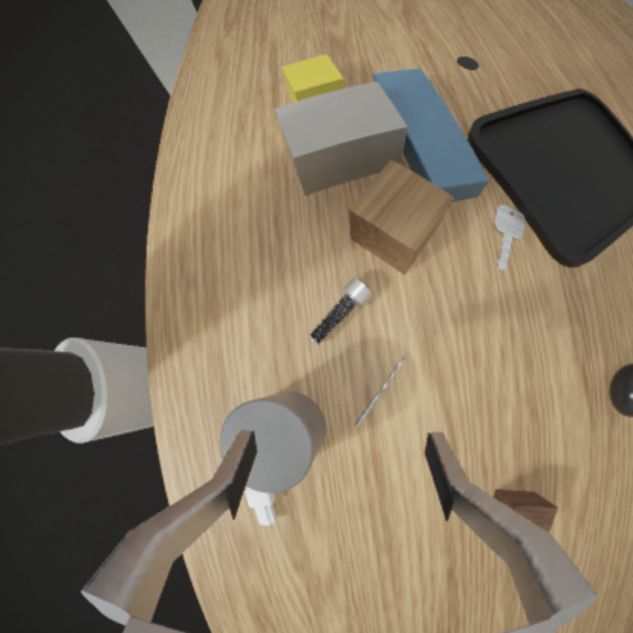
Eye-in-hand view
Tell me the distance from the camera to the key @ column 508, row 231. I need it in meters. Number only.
0.213

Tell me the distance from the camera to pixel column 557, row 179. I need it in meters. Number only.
0.215

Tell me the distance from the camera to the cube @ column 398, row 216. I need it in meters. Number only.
0.181

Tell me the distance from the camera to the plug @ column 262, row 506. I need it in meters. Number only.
0.196

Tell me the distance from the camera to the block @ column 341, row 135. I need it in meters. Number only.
0.191

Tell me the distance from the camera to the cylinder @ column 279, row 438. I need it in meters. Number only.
0.151

